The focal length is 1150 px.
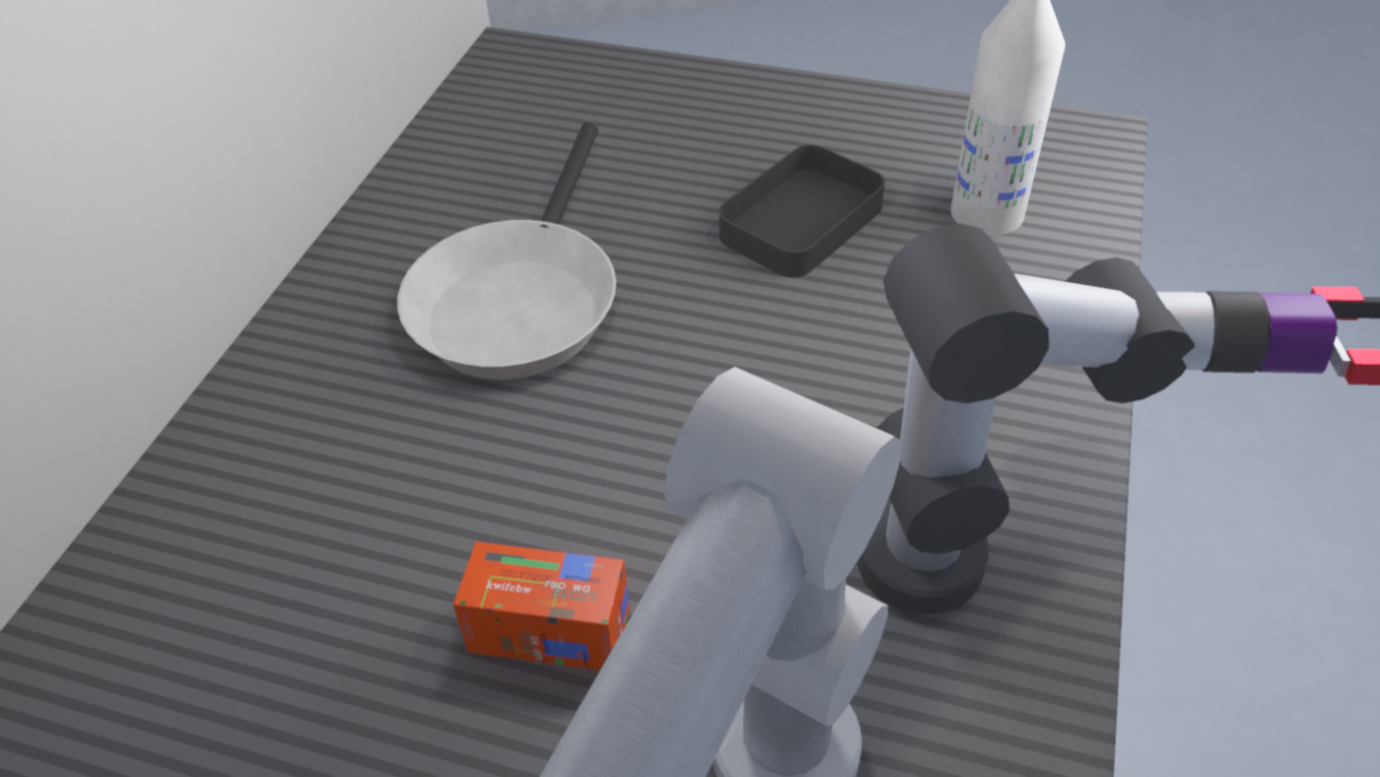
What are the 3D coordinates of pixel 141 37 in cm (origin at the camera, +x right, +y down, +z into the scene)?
(-50.6, -32.3, 106.2)

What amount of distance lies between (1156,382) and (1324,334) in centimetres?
13.6

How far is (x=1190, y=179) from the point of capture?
2.623m

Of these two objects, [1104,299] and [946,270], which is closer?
[946,270]

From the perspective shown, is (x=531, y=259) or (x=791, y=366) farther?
(x=531, y=259)

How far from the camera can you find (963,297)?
0.784m

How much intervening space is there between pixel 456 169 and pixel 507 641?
28.90 inches

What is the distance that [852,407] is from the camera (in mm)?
1197

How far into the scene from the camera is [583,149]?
4.626ft

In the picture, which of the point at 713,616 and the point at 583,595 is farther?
the point at 583,595

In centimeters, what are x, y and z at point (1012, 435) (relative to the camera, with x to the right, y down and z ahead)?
(32.7, 4.7, 116.6)

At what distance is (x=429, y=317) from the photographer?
1298mm

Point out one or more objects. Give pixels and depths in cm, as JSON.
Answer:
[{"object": "pan", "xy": [512, 289], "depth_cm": 133.0}, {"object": "box", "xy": [542, 605], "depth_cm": 95.1}]

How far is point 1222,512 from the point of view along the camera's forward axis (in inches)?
78.13

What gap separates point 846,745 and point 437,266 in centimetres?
72.3

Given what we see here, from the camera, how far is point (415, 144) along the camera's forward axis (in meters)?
1.539

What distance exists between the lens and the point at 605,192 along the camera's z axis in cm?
145.7

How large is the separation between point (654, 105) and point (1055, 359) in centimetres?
84.8
